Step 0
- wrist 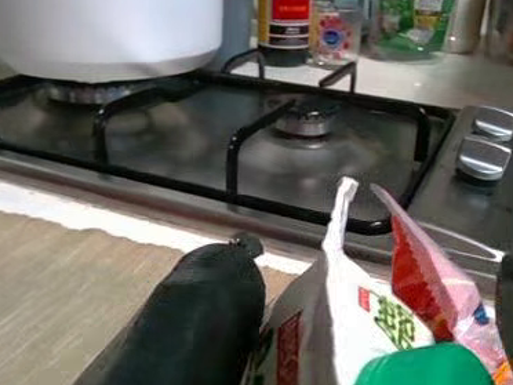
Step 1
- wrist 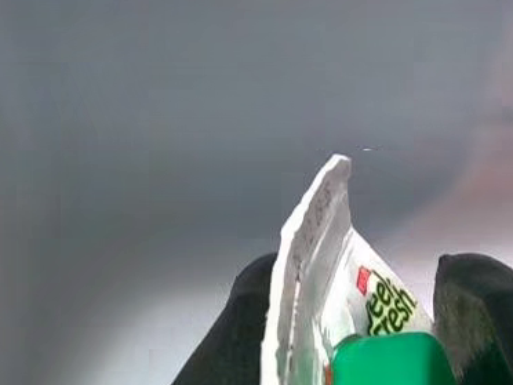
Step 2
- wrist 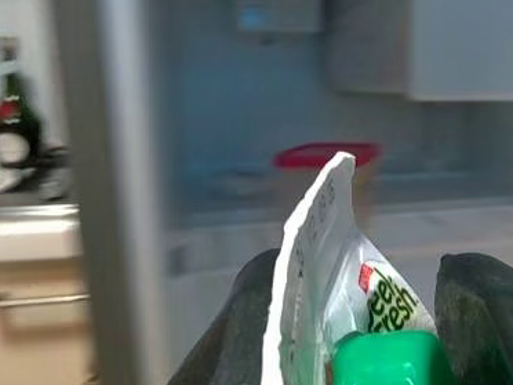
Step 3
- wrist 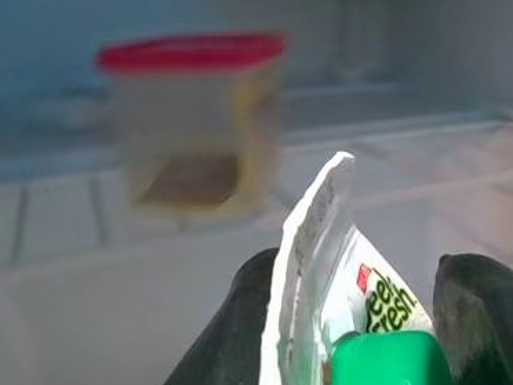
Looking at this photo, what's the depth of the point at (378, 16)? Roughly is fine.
approx. 467 millimetres
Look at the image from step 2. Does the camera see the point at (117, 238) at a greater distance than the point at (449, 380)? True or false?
true
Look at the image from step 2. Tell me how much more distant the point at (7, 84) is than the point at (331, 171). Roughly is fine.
approx. 981 millimetres
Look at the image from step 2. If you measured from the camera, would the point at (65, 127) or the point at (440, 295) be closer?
the point at (440, 295)
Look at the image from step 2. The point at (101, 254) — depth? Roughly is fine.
approx. 261 millimetres
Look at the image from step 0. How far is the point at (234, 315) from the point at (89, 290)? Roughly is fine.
approx. 204 millimetres
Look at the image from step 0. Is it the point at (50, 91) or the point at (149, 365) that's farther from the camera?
the point at (50, 91)
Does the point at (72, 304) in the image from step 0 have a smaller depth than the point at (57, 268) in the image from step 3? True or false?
false
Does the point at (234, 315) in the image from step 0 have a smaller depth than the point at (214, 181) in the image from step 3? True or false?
true
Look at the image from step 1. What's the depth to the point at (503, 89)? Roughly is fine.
approx. 329 millimetres
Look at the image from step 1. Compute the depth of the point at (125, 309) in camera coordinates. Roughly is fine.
approx. 260 millimetres
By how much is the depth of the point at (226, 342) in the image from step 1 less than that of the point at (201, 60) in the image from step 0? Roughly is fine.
350 millimetres
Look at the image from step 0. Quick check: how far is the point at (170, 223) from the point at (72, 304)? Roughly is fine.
approx. 82 millimetres
